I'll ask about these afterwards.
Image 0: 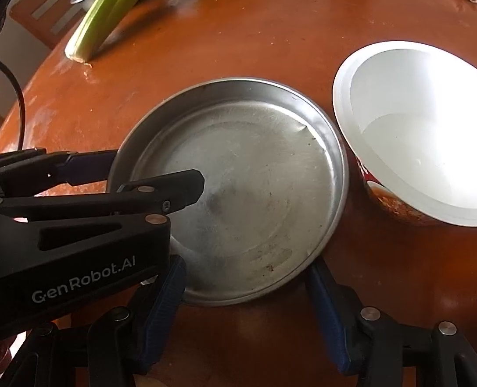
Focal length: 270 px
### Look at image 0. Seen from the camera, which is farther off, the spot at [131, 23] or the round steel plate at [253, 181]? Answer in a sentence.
Comparing how far the spot at [131, 23] and the round steel plate at [253, 181] are from the camera, the farther is the spot at [131, 23].

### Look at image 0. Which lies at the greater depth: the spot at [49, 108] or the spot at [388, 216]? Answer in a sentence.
Of the spot at [49, 108] and the spot at [388, 216], the one farther from the camera is the spot at [49, 108].

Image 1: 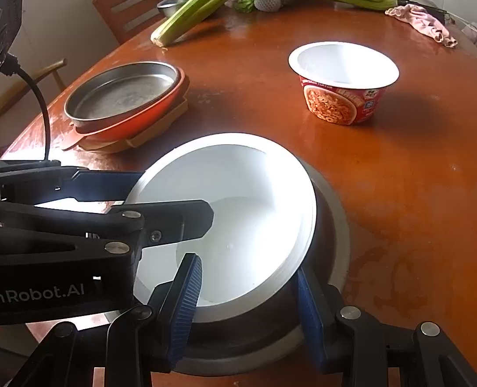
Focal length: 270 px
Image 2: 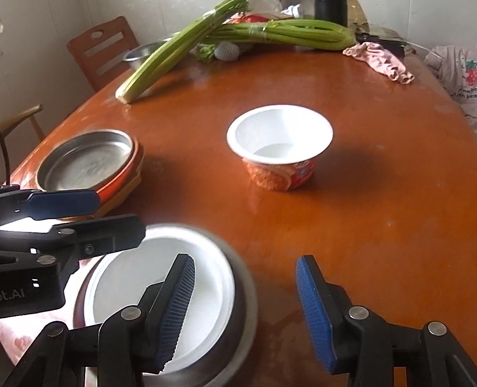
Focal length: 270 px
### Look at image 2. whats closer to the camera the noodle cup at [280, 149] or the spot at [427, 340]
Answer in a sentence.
Of the noodle cup at [280, 149] and the spot at [427, 340], the camera is closer to the spot at [427, 340].

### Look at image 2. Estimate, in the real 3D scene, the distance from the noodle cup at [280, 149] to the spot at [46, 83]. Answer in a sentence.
The Euclidean distance from the noodle cup at [280, 149] to the spot at [46, 83] measures 1312 millimetres.

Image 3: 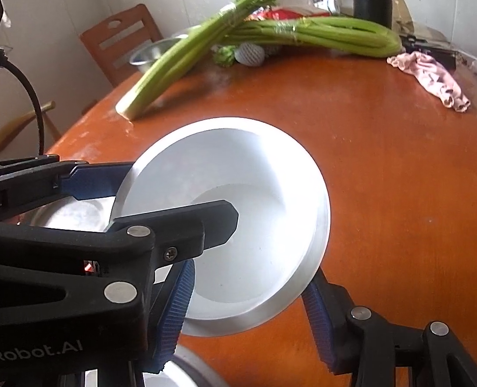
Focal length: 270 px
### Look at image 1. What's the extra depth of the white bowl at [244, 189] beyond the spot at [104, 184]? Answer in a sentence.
The difference in camera distance, the white bowl at [244, 189] minus the spot at [104, 184], is 23 millimetres.

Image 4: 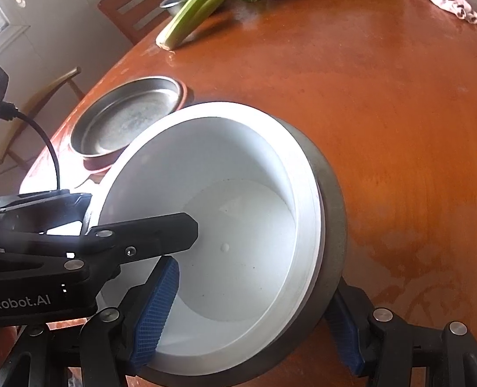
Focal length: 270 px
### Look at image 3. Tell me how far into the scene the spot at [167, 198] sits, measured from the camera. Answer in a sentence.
The camera sees the spot at [167, 198] at a depth of 155 millimetres.

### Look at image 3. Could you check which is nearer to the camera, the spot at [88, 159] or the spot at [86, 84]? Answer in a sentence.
Between the spot at [88, 159] and the spot at [86, 84], the one closer to the camera is the spot at [88, 159].

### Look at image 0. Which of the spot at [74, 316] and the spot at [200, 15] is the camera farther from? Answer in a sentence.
Depth comparison of the spot at [74, 316] and the spot at [200, 15]: the farther is the spot at [200, 15].

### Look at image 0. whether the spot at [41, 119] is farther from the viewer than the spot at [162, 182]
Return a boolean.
True

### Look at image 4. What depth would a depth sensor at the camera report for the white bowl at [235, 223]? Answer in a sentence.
The distance from the camera to the white bowl at [235, 223] is 133 millimetres.

